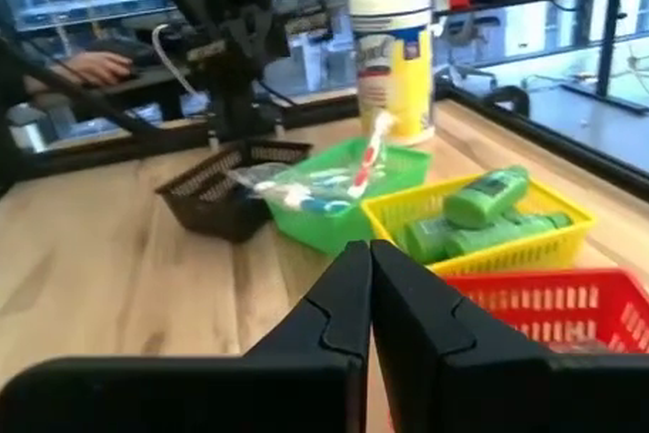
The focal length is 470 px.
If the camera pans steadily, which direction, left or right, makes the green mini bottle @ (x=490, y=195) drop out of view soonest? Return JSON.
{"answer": "left"}
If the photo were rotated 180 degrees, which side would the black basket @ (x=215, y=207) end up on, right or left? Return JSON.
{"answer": "right"}
